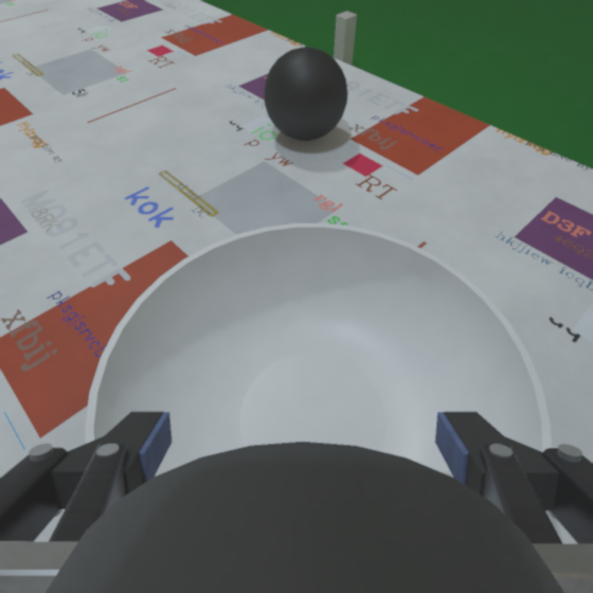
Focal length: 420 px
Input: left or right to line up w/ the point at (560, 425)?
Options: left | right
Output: right
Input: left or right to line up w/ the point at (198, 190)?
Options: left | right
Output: left
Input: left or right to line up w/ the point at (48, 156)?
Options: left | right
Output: left
